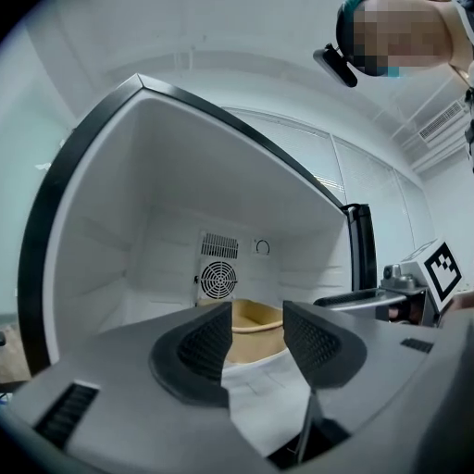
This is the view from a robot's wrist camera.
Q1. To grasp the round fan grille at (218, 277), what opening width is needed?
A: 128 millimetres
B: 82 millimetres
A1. B

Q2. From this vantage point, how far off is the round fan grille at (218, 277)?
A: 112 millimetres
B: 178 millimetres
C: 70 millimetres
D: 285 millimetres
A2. D

